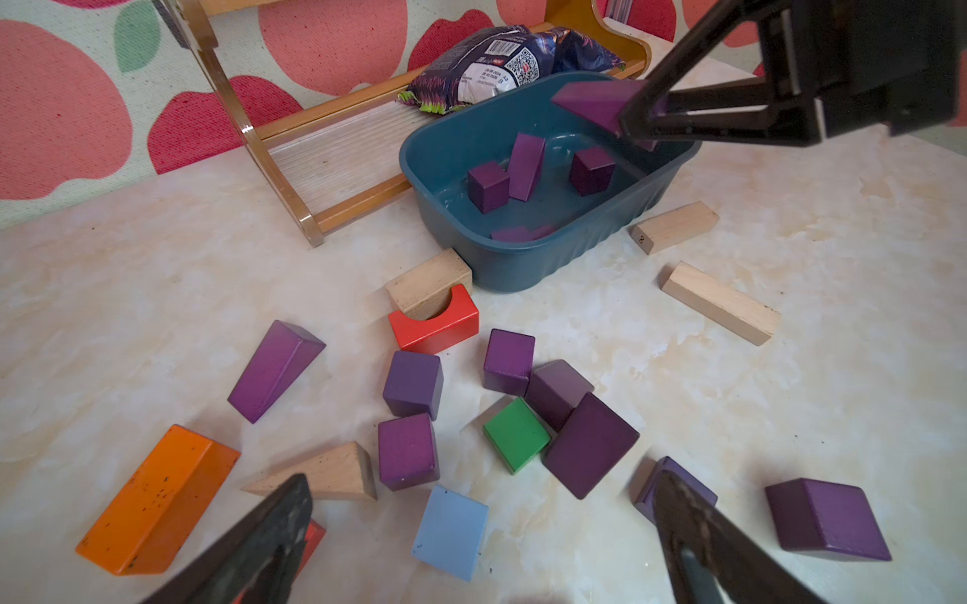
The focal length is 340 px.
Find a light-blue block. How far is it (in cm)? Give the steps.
Pixel: (455, 517)
Edge pixels: (421, 522), (481, 542)
Size in the image = sqrt((481 - 421)**2 + (542 - 522)**2) = 63 px
Physical size ~ 3.0 cm
Depth = focal length * physical size / size in the image = 340 * 3.0 / 63 = 16.2 cm
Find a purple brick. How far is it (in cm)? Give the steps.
Pixel: (290, 347)
Edge pixels: (254, 353), (289, 385)
Size in the image = sqrt((289 - 254)**2 + (385 - 353)**2) = 47 px
Physical size ~ 3.2 cm
Depth = focal length * physical size / size in the image = 340 * 3.2 / 47 = 23.1 cm
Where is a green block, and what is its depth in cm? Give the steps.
Pixel: (519, 437)
Edge pixels: (497, 450), (537, 419)
Size in the image = sqrt((537 - 497)**2 + (450 - 419)**2) = 51 px
Physical size ~ 2.9 cm
Depth = focal length * physical size / size in the image = 340 * 2.9 / 51 = 19.3 cm
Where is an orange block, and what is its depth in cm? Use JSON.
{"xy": [136, 537], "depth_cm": 16.3}
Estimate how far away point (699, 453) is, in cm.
20.9
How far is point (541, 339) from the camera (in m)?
0.253
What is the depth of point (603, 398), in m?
0.229
